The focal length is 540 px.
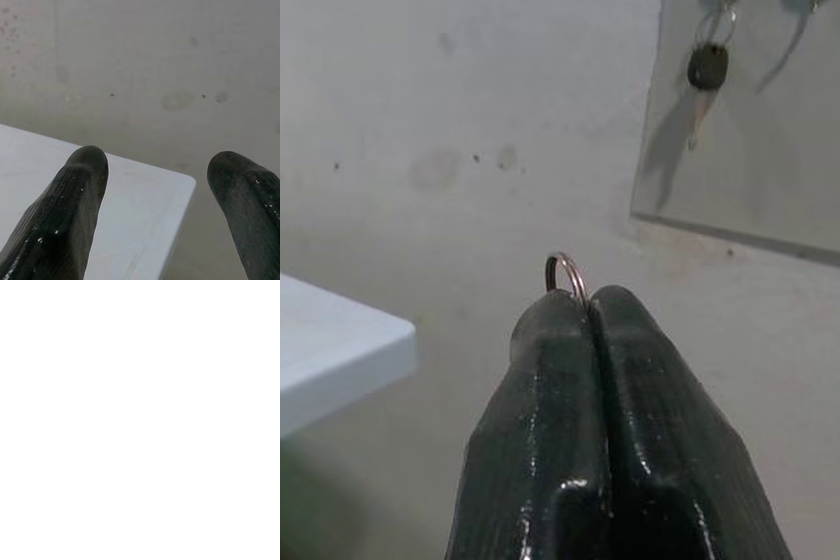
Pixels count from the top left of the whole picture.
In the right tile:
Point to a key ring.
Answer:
(570, 270)

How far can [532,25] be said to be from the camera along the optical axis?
50.1cm

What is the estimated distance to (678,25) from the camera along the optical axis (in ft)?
1.388

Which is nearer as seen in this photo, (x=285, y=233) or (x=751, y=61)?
(x=751, y=61)

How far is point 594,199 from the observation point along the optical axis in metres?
0.503

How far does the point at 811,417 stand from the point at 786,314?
85 mm

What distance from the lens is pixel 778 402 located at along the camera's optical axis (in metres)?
0.448

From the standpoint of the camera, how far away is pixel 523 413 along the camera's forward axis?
2.47 inches

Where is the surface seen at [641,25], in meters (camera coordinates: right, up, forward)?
(0.066, 0.206, 0.442)

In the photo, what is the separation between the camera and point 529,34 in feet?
1.655

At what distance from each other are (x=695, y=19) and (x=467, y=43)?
0.785ft

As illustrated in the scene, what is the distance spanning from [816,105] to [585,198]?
203 millimetres

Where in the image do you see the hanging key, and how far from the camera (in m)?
[705,70], 0.415 m

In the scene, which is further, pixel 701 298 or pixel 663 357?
pixel 701 298

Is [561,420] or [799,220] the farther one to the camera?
[799,220]

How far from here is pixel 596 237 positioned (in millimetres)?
510

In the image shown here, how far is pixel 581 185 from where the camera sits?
50.7cm

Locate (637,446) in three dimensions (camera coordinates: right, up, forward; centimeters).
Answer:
(0.9, -1.9, 6.1)

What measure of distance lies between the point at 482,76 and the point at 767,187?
0.301 m
